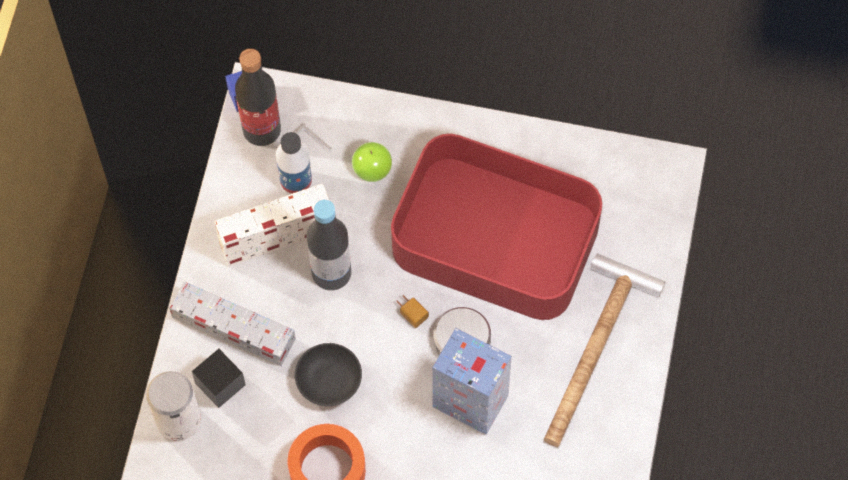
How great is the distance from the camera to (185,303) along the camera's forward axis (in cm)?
329.1

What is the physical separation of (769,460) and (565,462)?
0.753 meters

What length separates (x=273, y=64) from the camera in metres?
4.184

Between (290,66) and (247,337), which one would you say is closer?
(247,337)

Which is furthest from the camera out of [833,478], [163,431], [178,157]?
[178,157]

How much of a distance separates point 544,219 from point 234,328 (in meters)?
0.499

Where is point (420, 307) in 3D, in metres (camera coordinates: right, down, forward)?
(-0.005, 0.100, 3.300)

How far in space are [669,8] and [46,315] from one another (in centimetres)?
131.2

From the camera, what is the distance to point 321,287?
10.952 ft

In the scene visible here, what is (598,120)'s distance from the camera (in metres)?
4.133

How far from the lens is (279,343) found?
326.5 cm

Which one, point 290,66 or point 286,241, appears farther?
point 290,66

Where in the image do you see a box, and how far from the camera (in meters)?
(471, 380), 3.103 meters

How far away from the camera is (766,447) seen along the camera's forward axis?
152.70 inches

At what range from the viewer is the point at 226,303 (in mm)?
3291

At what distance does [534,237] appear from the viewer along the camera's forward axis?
336.8 cm

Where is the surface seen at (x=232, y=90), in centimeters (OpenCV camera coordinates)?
(-29.2, -22.8, 341.2)

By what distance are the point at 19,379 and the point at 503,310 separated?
890 millimetres
